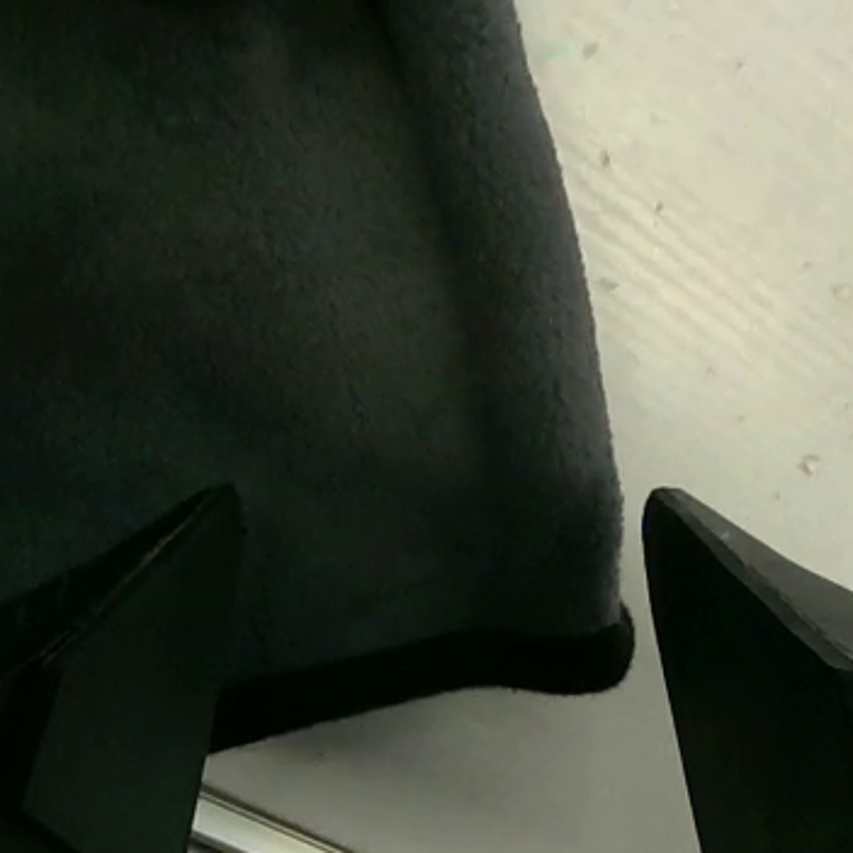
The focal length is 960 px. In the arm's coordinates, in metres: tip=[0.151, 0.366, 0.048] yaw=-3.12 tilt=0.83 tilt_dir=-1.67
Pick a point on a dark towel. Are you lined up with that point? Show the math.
Dark towel: pixel (98, 227)
Where the gripper would land if lowered straight down: (428, 495)
Offset right in the picture ≈ -0.053 m
Offset up in the picture ≈ 0.045 m
Picture right, in the arm's axes = (cos(yaw), sin(yaw)) = (cos(-3.12), sin(-3.12)) = (-1.000, -0.022)
Picture up, in the arm's axes = (-sin(yaw), cos(yaw)) = (0.022, -1.000)
Move = offset right × picture right + offset up × picture up = -0.053 × (-1.000, -0.022) + 0.045 × (0.022, -1.000) = (0.054, -0.044) m
Goal = tip + move = (0.151, 0.366) + (0.054, -0.044) = (0.205, 0.322) m
Length of the move = √(0.054² + (-0.044)²) = 0.070 m
Lined up (within 0.02 m)? 0.070 ≥ 0.02, so no
